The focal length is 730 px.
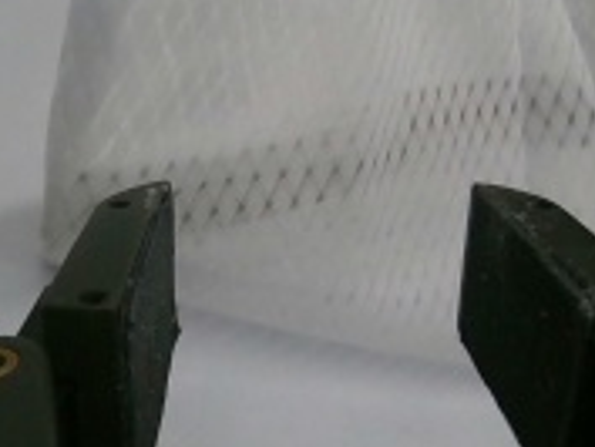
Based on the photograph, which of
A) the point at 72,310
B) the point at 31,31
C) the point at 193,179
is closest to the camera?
the point at 72,310

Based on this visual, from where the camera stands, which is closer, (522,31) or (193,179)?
(193,179)

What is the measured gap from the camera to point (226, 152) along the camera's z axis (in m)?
0.18

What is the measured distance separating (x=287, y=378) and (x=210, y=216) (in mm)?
55

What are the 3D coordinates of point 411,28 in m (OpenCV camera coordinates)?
(0.032, -0.055, 0.210)

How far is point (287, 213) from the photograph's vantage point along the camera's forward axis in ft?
0.62

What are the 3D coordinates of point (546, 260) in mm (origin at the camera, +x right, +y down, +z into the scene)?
(29, 4, 87)

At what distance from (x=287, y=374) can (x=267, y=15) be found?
9.7 cm

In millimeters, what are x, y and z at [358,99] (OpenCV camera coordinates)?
(16, -33, 197)

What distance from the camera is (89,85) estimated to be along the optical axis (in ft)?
0.54

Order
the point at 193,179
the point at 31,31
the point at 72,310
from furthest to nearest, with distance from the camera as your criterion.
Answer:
the point at 31,31, the point at 193,179, the point at 72,310

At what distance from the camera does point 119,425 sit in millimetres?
78

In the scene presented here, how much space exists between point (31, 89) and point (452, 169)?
12.4 cm

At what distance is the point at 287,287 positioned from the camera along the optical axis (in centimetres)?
19.7

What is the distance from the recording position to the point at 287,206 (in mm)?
189

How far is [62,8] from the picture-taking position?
223mm

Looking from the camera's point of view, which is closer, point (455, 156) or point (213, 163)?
point (213, 163)

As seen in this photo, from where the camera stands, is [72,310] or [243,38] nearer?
[72,310]

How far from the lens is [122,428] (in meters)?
0.08

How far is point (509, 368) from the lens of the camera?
9.5 centimetres

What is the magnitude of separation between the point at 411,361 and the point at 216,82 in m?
0.11

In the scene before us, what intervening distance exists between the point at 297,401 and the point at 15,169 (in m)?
0.10

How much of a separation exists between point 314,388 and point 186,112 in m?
0.09
